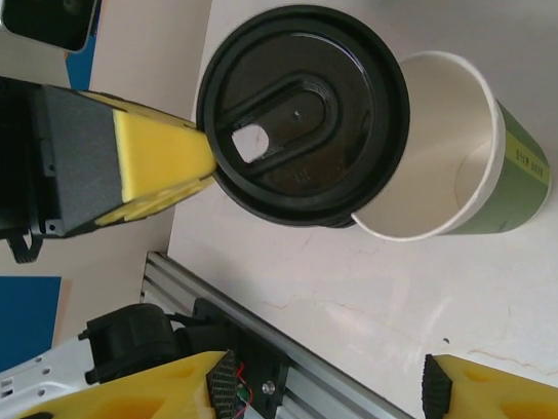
From the camera's view, is it false that the cup is to the left of the gripper? yes
If the arm is centered on the black lid and needs to be centered on the cup, does it move left or right in the camera view? right
Consider two claims. First: the black lid is farther from the lens than the cup. Second: the cup is farther from the lens than the black lid. Which one is wrong, the second claim or the first claim? the first claim
Is `depth(the black lid) - depth(the cup)` positive or negative? negative
